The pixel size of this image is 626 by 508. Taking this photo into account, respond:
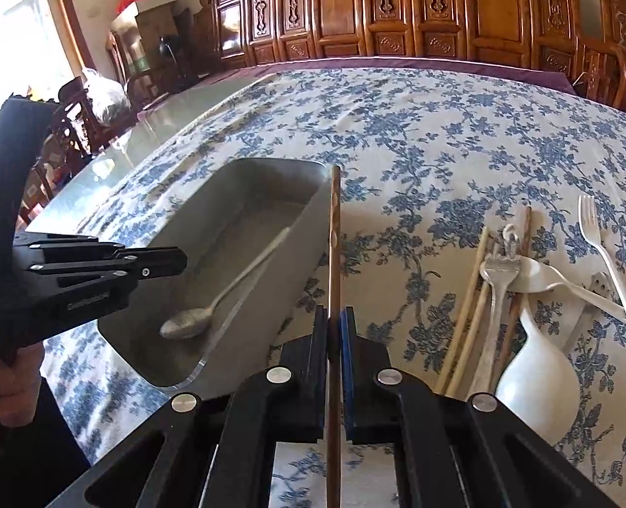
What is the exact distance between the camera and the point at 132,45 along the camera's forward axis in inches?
53.43

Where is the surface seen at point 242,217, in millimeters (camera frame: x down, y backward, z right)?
(-38, -308, -73)

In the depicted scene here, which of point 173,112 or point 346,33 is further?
point 346,33

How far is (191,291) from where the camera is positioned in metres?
0.258

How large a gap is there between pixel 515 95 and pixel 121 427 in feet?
2.278

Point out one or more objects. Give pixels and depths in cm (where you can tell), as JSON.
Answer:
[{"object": "metal tray", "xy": [307, 224], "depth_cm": 21.6}, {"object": "dark wooden chopstick", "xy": [334, 243]}]

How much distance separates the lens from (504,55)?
80.4cm

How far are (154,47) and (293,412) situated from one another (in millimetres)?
2151

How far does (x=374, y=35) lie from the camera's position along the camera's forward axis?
3.433ft

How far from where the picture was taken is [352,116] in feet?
1.378

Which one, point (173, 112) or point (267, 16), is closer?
point (173, 112)

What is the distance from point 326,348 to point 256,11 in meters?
1.796

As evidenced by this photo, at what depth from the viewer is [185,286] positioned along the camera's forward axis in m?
0.264

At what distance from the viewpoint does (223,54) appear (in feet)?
4.994

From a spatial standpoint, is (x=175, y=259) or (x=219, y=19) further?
(x=219, y=19)

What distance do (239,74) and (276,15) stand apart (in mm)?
380

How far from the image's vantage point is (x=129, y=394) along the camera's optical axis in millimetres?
198

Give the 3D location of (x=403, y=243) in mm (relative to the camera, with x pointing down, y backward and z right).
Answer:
(-9, -239, 74)
